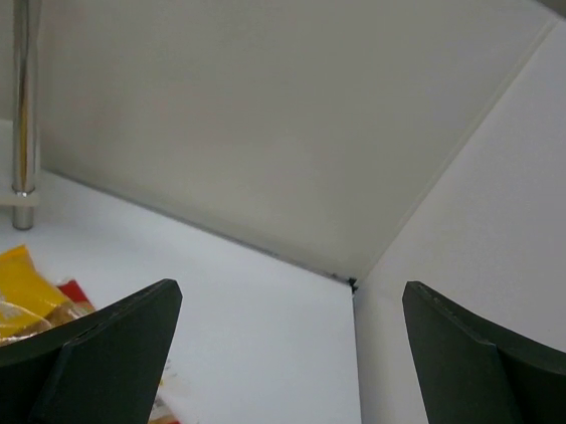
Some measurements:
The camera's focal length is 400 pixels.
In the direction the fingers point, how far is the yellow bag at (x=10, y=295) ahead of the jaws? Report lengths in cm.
The approach-axis offset between the TCP and the yellow bag at (x=10, y=295) is 14.0 centimeters.
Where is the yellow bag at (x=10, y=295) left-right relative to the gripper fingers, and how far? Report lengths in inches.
In the left-right direction, the yellow bag at (x=10, y=295) is displaced from the claw by 12.3 inches to the left.
